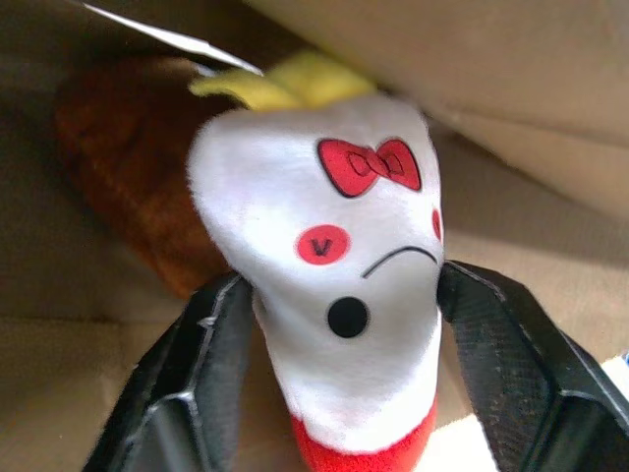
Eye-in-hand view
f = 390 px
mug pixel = not in the image
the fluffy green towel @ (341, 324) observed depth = not in this picture
